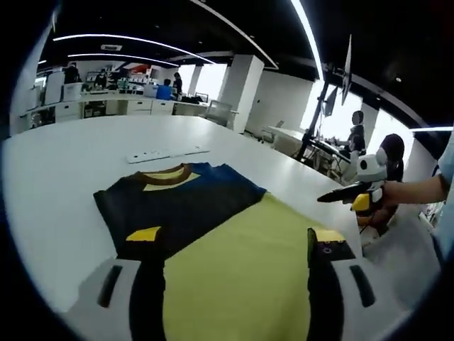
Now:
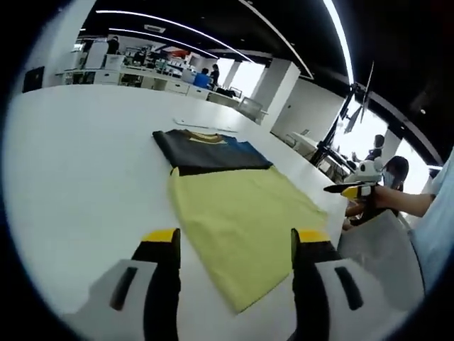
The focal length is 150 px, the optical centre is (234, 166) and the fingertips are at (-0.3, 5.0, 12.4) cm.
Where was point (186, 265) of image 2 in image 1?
out of view
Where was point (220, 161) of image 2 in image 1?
[194, 217]
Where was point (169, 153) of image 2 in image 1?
[113, 228]
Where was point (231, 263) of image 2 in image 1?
out of view
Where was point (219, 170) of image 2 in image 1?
[194, 237]
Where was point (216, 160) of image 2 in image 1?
[188, 217]
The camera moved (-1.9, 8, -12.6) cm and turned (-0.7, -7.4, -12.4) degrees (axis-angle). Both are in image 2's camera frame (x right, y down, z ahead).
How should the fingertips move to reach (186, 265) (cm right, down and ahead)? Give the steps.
In image 1: out of view, so can't triangulate
Depth by eye ≈ 13.5 cm
Right of the camera ≈ -5.4 cm
Down from the camera ≈ 11.1 cm
From the fingertips = (right, down, depth) - fingertips = (-5.4, 11.1, 13.5) - (-0.3, 5.0, 12.4) = (-5.1, 6.1, 1.1) cm
Between the fingers? no
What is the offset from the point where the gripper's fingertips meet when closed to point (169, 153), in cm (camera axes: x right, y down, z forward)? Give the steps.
In image 1: (113, 228)
Lens distortion: too large to triangulate
Depth by eye ≈ 28.1 cm
Right of the camera ≈ -13.1 cm
Down from the camera ≈ -2.7 cm
From the fingertips = (right, down, depth) - fingertips = (-13.1, -2.7, 28.1) - (-0.3, 5.0, 12.4) = (-12.8, -7.7, 15.7) cm
Between the fingers? no
